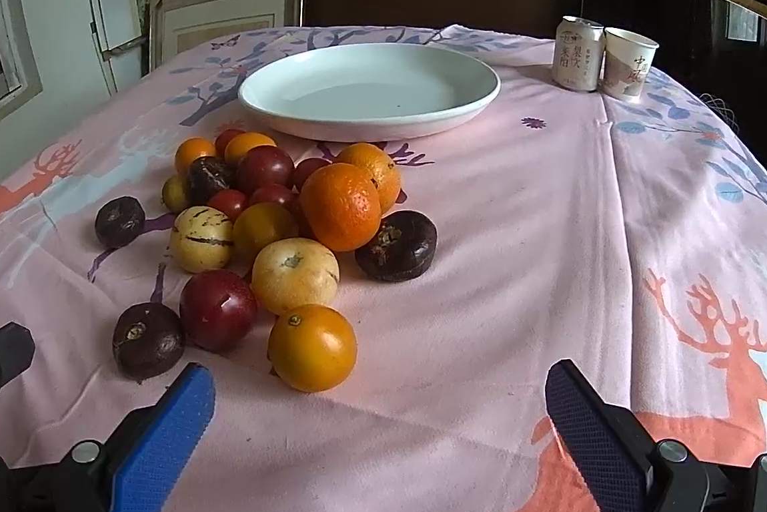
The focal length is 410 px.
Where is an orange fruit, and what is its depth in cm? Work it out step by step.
Location: (340, 199)
Opposite edges: (323, 167), (360, 246)
Size in the image = √((360 - 323)² + (246 - 167)²) = 87 px
Actual size ≈ 4.3 cm
Distance from the camera = focal length × actual size / size in the image = 410 × 4.3 / 87 = 20.3 cm
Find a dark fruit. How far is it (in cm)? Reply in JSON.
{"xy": [147, 335], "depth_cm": 16.9}
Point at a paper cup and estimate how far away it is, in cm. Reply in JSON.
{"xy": [629, 51], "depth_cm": 38.0}
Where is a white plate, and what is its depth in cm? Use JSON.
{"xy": [344, 91], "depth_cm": 41.6}
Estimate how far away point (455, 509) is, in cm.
12.7
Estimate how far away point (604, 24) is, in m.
0.90
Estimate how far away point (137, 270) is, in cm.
22.8
